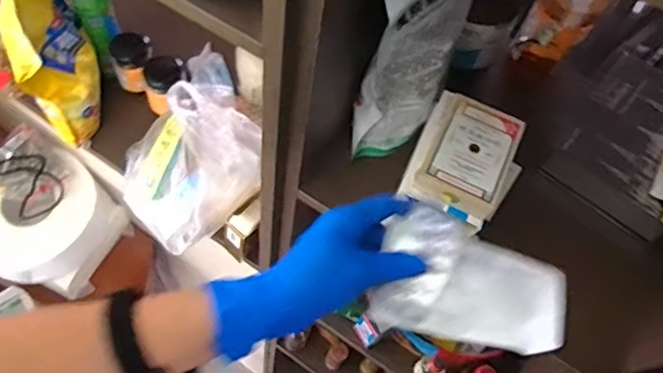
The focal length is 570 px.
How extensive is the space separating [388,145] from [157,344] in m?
0.345

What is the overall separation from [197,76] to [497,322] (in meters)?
0.613

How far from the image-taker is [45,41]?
0.786 m

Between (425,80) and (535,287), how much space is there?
0.234m

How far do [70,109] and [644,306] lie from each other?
79.6 centimetres

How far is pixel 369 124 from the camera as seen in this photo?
1.942 feet

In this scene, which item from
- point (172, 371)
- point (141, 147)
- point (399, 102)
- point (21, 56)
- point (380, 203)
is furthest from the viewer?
point (141, 147)

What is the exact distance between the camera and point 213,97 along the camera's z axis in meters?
0.835

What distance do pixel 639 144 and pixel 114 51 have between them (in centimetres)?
76.3

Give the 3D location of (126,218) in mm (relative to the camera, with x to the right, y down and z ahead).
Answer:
(-406, 63, 1099)

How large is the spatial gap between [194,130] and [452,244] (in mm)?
500

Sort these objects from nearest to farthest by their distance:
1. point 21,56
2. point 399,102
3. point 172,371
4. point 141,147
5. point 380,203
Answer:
point 172,371 → point 380,203 → point 399,102 → point 21,56 → point 141,147

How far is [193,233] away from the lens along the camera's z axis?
829 mm

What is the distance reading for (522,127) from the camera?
1.872 feet

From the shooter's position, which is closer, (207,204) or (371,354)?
(207,204)

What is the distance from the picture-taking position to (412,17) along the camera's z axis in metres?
0.478

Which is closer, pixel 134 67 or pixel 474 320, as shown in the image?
pixel 474 320

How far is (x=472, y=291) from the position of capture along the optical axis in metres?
0.426

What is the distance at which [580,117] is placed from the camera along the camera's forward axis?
658 millimetres

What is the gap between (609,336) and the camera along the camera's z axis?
1.869 feet

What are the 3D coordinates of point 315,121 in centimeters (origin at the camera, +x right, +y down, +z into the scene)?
(-1.9, -7.3, 62.9)

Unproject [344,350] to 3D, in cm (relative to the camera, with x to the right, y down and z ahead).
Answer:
(2.3, 34.0, 120.1)

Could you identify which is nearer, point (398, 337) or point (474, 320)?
point (474, 320)
